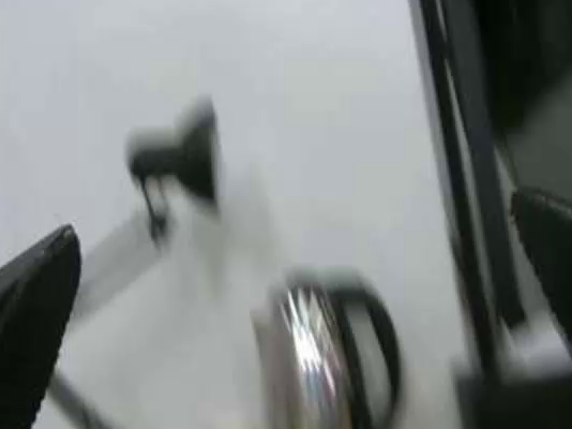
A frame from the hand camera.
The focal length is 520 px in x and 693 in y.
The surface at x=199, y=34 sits 96.7 centimeters from the camera.
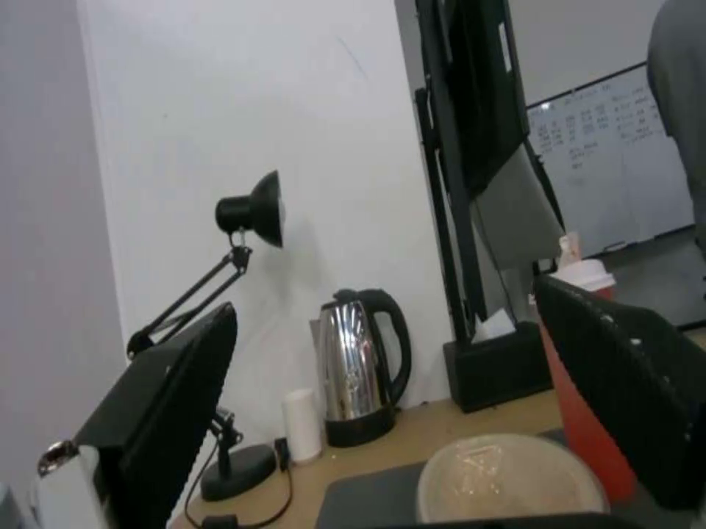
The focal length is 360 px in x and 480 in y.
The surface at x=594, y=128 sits 275.0 centimeters from the camera.
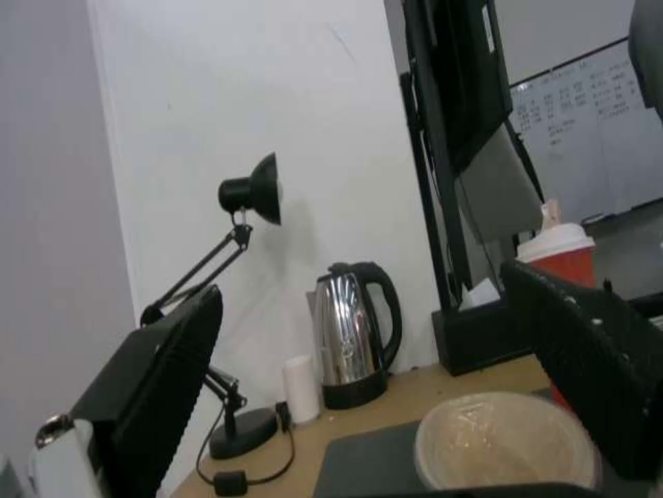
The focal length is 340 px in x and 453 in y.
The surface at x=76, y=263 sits 87.0 centimeters from the camera.
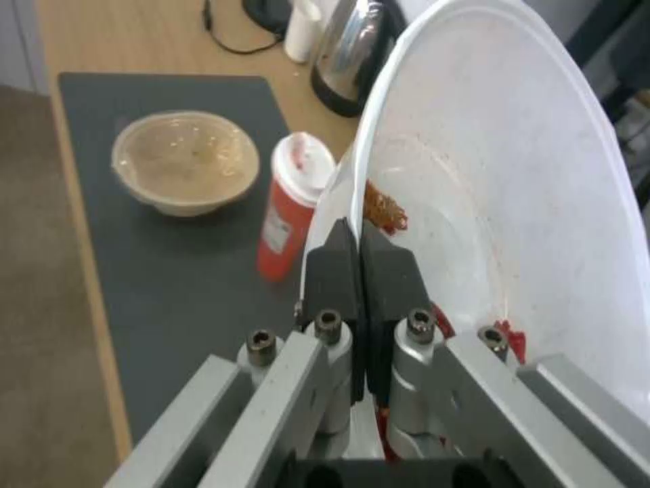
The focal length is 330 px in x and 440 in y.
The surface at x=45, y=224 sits 120.5 centimeters from the camera.
